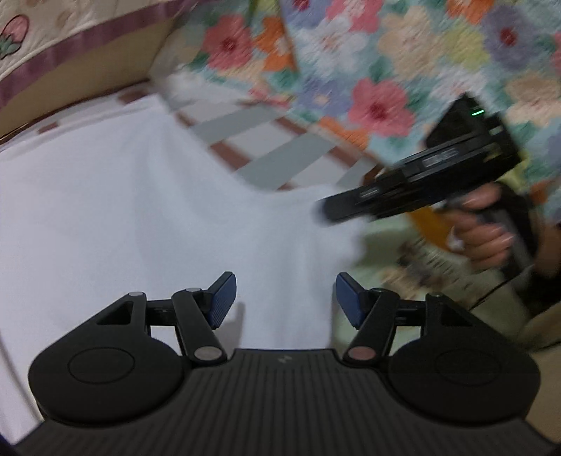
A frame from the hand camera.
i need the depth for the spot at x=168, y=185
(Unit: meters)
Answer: 0.324 meters.
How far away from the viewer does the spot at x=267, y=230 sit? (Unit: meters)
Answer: 0.320 meters.
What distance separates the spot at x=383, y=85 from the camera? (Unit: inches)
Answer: 20.7 inches.
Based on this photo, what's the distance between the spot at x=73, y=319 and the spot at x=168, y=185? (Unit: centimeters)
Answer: 21.0 centimeters.
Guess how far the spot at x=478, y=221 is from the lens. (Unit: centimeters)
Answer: 18.2 centimeters.
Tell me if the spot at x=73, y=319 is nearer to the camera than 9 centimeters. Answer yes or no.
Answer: No.
